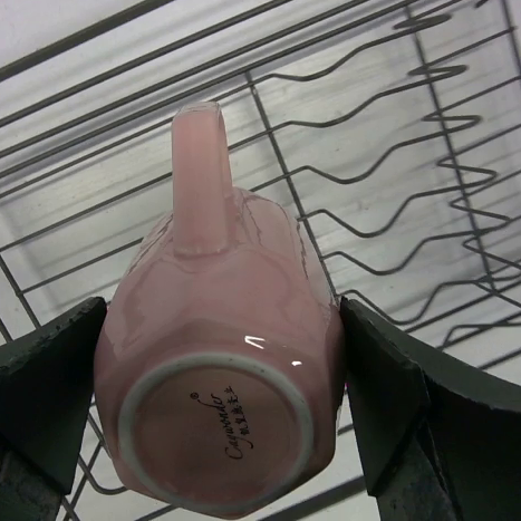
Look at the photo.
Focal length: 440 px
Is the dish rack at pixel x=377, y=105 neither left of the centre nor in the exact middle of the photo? Yes.
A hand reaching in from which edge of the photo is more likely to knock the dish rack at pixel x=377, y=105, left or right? Right.
